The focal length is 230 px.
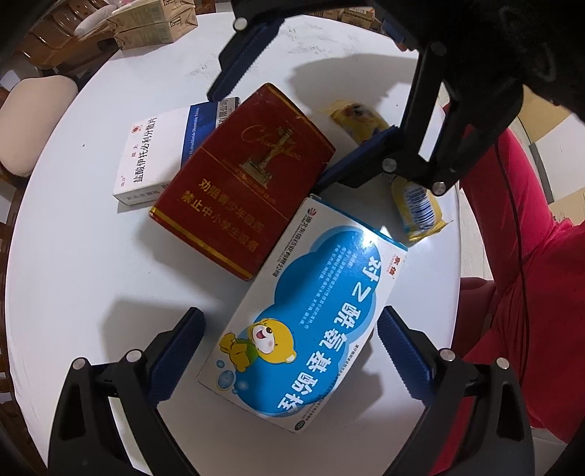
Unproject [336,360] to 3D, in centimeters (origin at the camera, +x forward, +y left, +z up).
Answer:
(9.2, -2.1, -5.2)

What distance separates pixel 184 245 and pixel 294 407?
105 mm

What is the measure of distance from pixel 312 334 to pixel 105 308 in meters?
0.134

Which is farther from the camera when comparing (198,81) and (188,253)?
(198,81)

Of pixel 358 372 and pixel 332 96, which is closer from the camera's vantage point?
pixel 358 372

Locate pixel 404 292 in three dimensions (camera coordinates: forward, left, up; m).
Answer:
(0.124, -0.071, -0.029)

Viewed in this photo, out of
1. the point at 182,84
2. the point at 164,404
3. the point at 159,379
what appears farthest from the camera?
the point at 182,84

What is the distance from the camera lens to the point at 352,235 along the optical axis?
10.2cm

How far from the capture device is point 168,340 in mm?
76

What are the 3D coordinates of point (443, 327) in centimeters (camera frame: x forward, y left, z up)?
(12.3, -10.7, -5.7)

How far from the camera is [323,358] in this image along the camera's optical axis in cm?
9.2

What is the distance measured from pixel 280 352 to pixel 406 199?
101 mm

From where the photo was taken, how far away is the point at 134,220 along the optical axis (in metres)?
0.121

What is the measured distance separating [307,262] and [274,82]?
15.4cm

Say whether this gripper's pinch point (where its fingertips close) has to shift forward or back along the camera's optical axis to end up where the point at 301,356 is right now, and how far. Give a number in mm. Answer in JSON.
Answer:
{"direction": "back", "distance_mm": 40}

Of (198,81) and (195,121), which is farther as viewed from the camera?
(198,81)

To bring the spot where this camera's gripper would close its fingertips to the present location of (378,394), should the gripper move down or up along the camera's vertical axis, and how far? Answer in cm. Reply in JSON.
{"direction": "down", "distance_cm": 5.8}

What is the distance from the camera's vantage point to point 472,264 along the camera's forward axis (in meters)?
0.699

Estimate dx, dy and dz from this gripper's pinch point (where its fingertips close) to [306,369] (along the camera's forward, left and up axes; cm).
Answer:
(-4.0, -0.7, -2.0)

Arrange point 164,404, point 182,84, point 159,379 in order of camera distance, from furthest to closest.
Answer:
point 182,84 → point 164,404 → point 159,379

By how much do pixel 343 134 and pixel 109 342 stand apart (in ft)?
0.712

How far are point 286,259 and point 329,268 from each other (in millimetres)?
20

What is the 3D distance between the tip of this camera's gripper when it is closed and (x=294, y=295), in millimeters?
37

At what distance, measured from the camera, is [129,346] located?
0.104 metres

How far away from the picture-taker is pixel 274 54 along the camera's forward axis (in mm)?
161

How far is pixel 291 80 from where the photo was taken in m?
0.152

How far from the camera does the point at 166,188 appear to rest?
77mm
